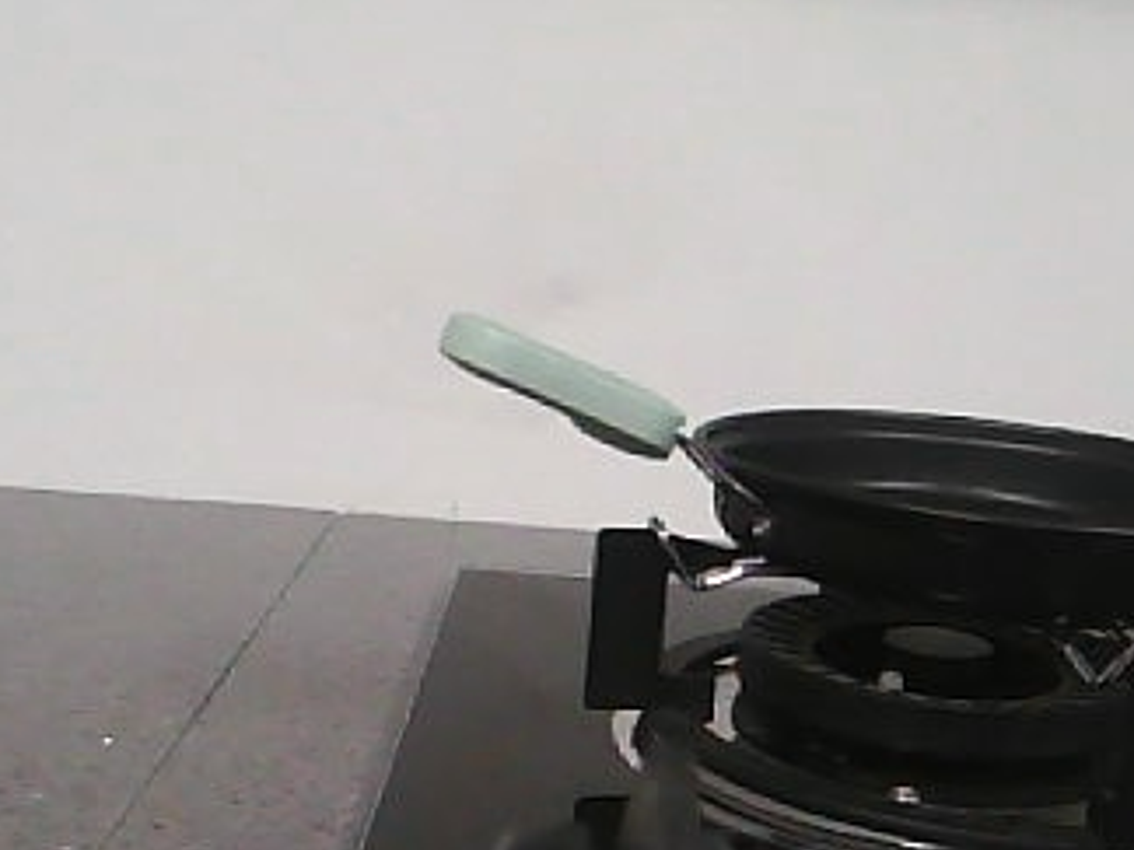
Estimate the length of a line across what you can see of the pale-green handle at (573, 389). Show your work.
Real size ≈ 6.2 cm
Edge pixels: (445, 325), (676, 441)
Apparent size = √((676 − 445)² + (441 − 325)²) = 258 px
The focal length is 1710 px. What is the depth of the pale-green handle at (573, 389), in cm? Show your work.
Depth = focal length × real size / apparent size = 1710 × 6.2 / 258 = 41.1 cm
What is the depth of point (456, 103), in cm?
71.0
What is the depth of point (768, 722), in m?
0.453
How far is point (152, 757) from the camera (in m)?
0.458
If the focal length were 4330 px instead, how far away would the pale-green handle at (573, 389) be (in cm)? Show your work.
Depth = focal length × real size / apparent size = 4330 × 6.2 / 258 = 104.1 cm
